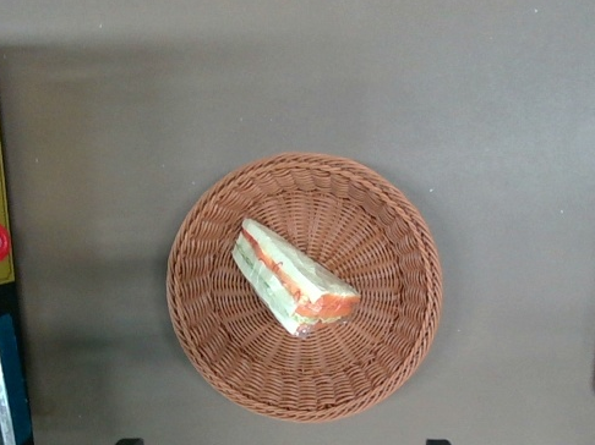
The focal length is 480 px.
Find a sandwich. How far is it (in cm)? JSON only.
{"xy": [294, 279], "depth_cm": 44.6}
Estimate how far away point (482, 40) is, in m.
0.495
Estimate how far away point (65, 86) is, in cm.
52.0
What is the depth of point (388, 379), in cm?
52.4
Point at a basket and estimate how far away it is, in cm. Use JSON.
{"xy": [213, 203], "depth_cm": 48.9}
